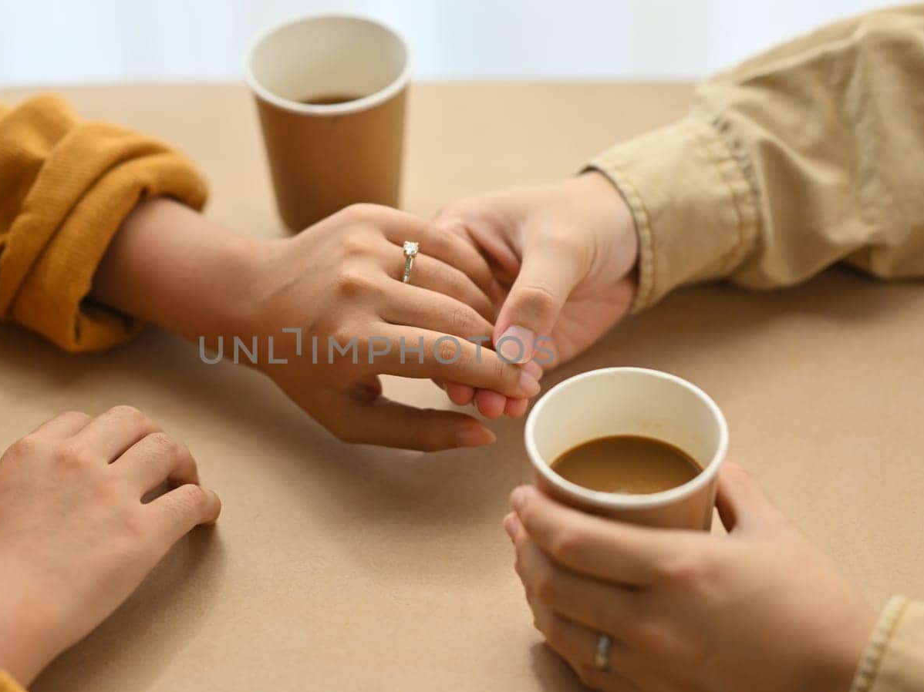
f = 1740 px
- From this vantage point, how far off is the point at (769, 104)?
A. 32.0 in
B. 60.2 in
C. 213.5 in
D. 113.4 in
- A.
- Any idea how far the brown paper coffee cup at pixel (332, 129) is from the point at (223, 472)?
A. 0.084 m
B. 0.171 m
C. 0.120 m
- B.
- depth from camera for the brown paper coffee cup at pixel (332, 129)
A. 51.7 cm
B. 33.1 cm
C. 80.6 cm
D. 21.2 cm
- C.
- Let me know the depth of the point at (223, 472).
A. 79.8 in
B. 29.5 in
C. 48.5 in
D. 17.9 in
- B.
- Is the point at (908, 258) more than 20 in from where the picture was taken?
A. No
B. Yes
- B.
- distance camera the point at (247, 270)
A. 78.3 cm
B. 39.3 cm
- A.
